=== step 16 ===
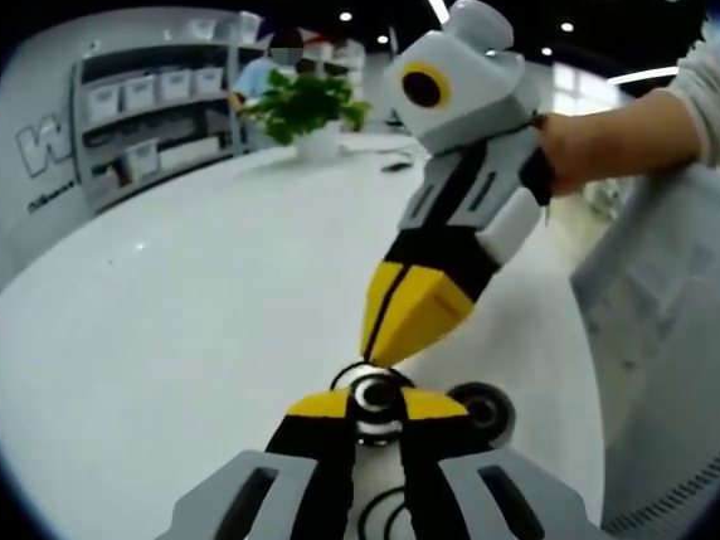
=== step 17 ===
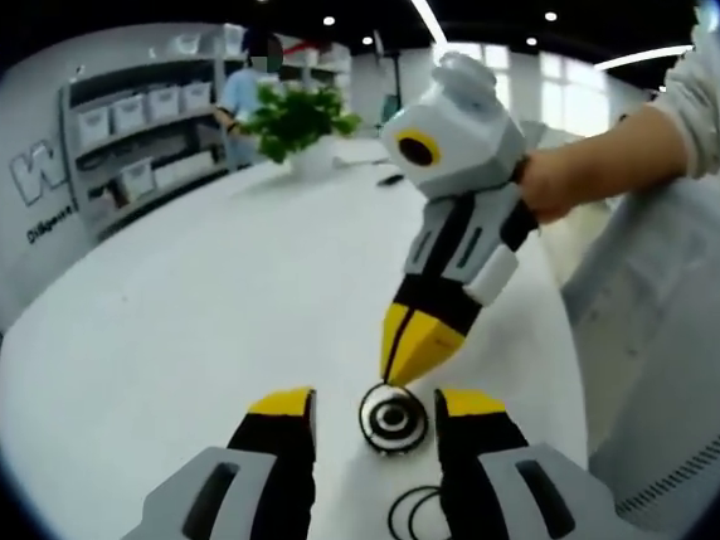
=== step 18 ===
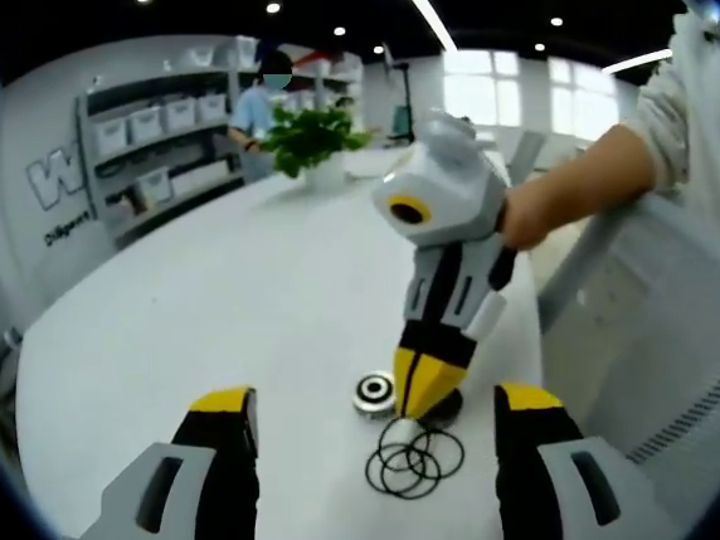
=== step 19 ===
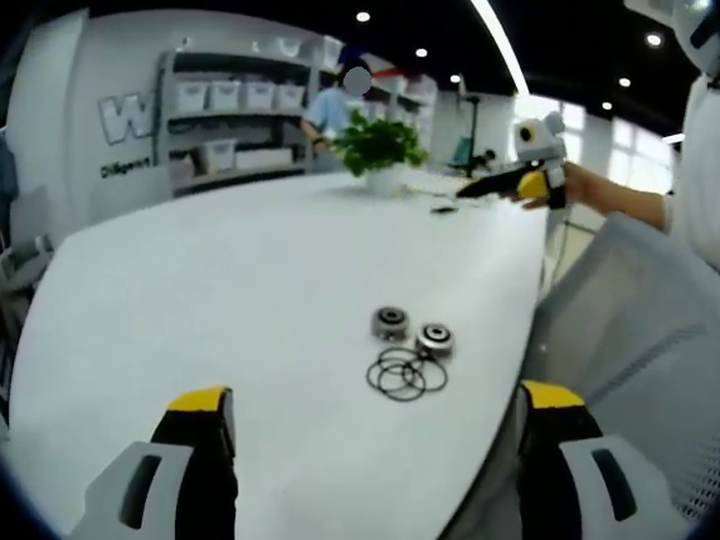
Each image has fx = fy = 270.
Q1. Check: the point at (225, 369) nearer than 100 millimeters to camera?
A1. no

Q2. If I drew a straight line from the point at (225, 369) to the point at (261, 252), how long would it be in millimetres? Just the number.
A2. 278

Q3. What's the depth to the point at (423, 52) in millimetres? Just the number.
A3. 3123

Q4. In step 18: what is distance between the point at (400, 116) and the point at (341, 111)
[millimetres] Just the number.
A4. 1334

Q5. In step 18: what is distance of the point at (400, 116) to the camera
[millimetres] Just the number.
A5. 1841

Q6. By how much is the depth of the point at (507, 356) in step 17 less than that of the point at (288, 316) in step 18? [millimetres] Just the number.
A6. 137

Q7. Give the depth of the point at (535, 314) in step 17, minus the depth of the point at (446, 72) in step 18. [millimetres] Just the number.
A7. -3697

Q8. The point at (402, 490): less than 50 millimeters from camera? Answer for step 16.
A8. no

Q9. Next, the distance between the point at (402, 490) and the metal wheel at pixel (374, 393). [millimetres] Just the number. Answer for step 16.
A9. 53

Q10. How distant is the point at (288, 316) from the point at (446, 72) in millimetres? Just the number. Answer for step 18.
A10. 5544

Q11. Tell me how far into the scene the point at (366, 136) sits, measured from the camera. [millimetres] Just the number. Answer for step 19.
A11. 841

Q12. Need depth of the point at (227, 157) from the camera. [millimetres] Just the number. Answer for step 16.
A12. 2401

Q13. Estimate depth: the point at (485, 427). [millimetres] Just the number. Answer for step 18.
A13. 175

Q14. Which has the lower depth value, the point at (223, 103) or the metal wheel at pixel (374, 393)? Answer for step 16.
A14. metal wheel at pixel (374, 393)

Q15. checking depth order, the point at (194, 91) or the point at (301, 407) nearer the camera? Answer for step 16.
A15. point at (301, 407)

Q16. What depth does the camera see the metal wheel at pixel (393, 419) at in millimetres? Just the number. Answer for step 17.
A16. 146

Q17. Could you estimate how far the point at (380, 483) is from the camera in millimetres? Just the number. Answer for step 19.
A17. 140

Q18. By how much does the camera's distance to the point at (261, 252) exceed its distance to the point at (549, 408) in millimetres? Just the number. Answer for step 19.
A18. 391

